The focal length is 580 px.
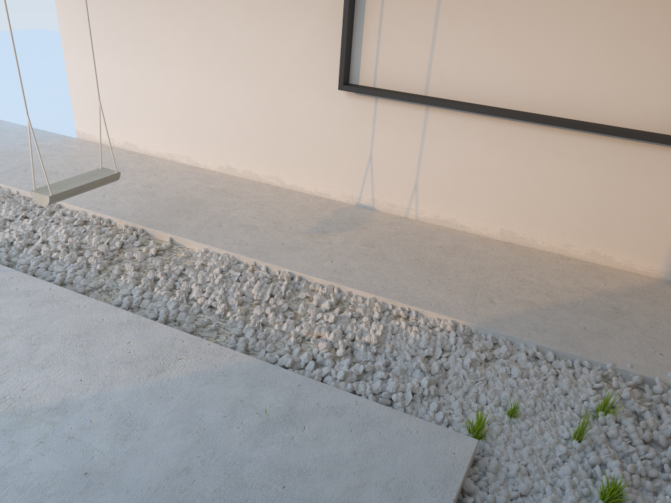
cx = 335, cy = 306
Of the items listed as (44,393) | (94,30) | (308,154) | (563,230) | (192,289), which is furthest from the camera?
(94,30)

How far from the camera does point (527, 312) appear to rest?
2.88m

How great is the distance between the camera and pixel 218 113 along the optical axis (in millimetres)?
4153

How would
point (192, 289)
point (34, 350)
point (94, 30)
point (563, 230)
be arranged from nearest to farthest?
point (34, 350), point (192, 289), point (563, 230), point (94, 30)

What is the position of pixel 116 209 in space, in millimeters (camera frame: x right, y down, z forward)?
(-1375, -606, 3640)

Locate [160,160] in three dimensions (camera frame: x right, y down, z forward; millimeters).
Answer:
(-1376, -1147, 4542)

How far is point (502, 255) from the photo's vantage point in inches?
136

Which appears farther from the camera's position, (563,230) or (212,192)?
(212,192)

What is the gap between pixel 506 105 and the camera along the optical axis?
3256 mm

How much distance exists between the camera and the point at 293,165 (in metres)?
4.07

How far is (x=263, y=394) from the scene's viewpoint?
83.4 inches

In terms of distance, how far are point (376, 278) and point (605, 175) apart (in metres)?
1.40

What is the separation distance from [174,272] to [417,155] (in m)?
1.67

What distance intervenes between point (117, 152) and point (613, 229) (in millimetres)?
3675

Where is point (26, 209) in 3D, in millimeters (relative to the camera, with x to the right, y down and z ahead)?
(-1941, -605, 3634)

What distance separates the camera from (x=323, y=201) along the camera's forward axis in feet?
13.2

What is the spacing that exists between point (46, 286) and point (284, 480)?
160 cm

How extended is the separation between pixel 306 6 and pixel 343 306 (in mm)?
1944

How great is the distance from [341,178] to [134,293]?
67.3 inches

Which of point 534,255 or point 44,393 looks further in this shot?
point 534,255

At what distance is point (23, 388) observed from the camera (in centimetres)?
206

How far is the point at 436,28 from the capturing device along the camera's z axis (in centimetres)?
324

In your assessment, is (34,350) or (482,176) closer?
(34,350)
